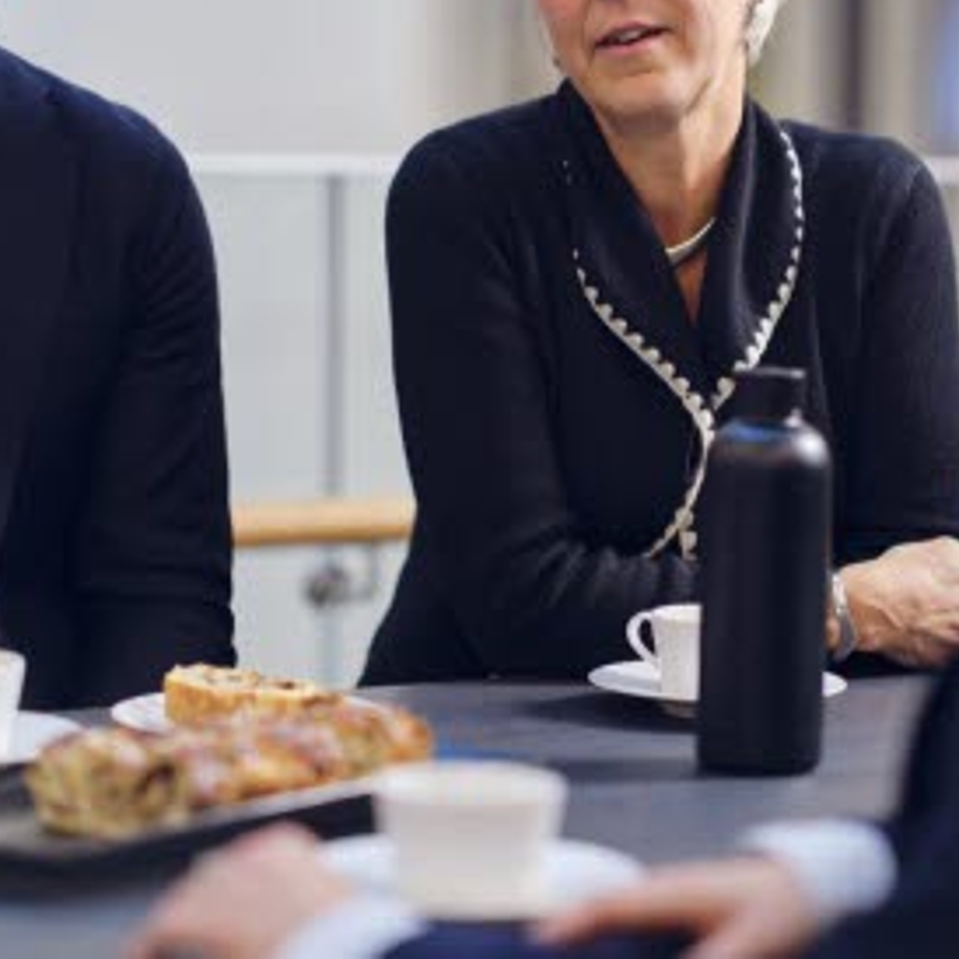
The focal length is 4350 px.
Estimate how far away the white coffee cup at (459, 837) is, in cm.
219.8
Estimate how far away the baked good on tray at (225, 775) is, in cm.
236.8
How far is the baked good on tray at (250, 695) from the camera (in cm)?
263.6
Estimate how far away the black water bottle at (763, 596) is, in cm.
257.5
